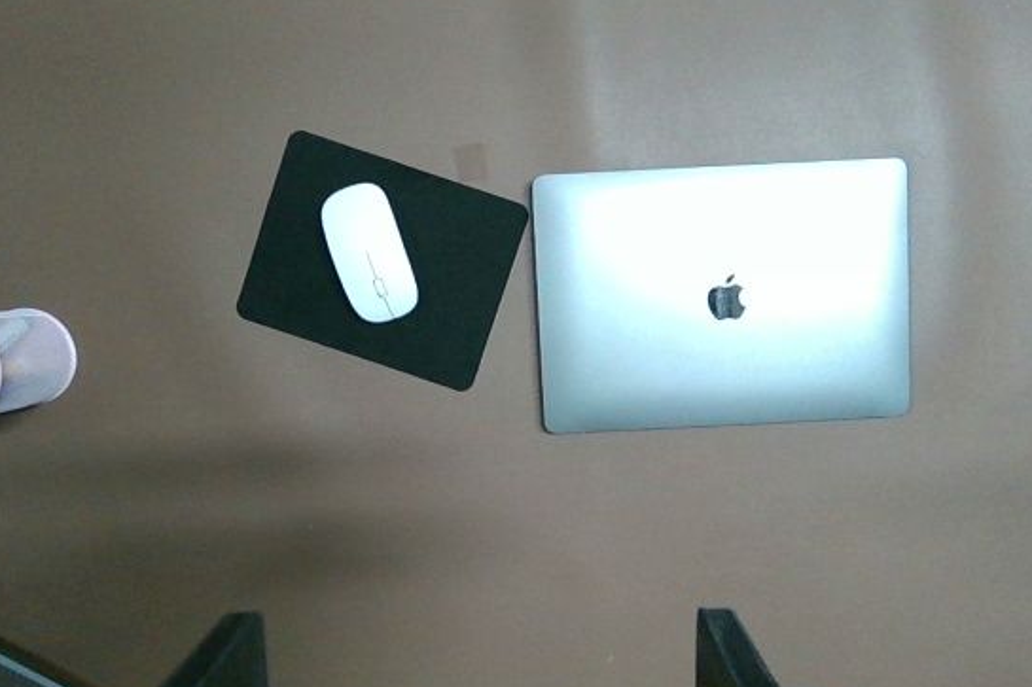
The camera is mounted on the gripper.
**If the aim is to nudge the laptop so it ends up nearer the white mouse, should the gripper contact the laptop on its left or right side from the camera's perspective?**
right

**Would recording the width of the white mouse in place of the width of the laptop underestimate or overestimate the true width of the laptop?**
underestimate

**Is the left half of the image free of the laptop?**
yes

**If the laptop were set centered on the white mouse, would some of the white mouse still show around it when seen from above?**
no

